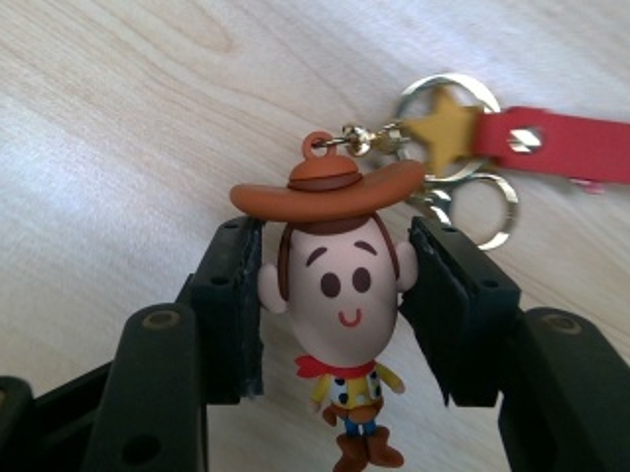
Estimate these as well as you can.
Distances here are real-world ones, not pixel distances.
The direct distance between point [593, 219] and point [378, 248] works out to 8.5 centimetres.
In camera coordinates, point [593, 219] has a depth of 13.2 centimetres.
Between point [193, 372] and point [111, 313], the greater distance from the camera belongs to point [111, 313].
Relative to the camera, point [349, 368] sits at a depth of 8.5 centimetres.
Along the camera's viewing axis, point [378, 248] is 8.7 centimetres out.
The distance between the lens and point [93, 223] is 12.3 centimetres.
